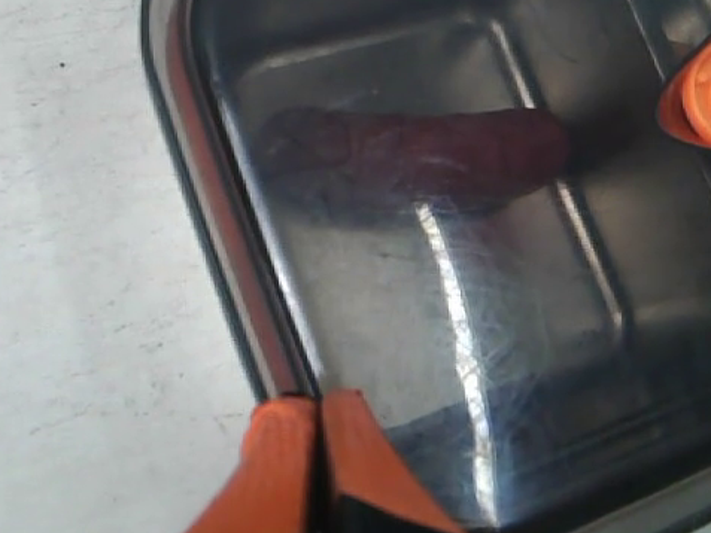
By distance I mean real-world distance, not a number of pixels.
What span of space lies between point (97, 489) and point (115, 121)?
9.9 cm

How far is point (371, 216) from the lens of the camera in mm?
215

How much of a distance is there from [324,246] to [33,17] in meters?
0.104

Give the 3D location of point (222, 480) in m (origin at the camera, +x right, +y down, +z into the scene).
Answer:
(-0.035, 0.056, 0.194)

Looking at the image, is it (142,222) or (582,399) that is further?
(582,399)

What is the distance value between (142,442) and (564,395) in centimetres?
12.3

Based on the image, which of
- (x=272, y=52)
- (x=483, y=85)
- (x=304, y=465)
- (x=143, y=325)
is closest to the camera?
(x=304, y=465)

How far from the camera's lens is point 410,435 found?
0.210m

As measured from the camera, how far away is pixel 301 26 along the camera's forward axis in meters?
0.214

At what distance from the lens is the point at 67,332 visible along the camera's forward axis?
0.189m

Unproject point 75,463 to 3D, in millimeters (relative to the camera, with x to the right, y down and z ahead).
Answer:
(-71, 50, 184)

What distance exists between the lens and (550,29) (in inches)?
9.10

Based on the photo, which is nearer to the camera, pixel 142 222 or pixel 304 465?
pixel 304 465

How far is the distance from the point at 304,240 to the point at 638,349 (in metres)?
0.107

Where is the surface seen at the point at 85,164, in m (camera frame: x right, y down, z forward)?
(-0.074, -0.028, 0.198)

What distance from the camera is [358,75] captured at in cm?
22.6

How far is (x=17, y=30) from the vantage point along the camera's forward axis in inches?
7.86

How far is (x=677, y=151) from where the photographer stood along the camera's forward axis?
0.693ft

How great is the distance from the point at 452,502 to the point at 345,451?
0.115m

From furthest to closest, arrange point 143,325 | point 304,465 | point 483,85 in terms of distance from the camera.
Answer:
point 483,85
point 143,325
point 304,465

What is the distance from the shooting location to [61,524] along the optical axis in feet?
0.591

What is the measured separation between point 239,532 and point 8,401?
12.9cm
